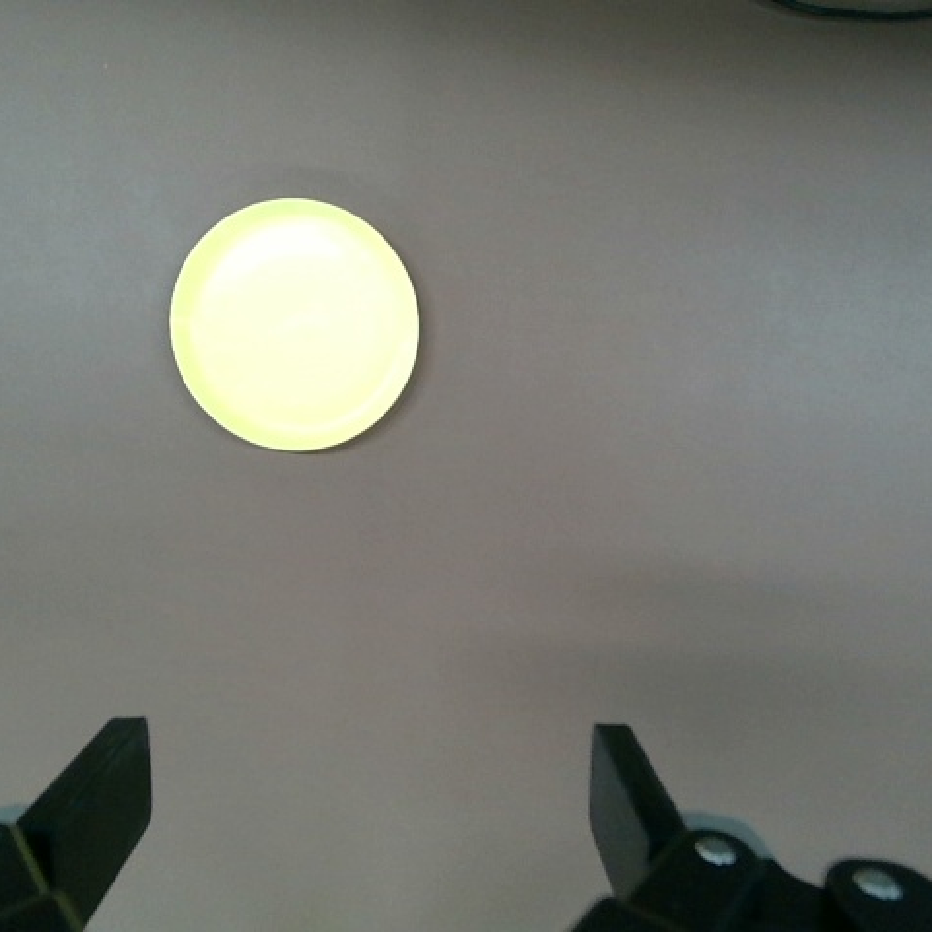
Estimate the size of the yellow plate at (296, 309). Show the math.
True size ~ 18.7 cm
Opposite edges: (295, 199), (295, 449)
Apparent size = 449 - 199 = 250 px
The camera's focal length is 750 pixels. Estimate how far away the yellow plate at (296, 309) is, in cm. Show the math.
Depth = focal length * true size / apparent size = 750 * 18.7 / 250 = 56.1 cm
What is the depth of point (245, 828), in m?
0.62
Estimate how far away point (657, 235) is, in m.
0.57
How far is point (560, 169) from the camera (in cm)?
56.5
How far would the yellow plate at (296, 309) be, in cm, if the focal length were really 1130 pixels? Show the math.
Depth = focal length * true size / apparent size = 1130 * 18.7 / 250 = 84.5 cm
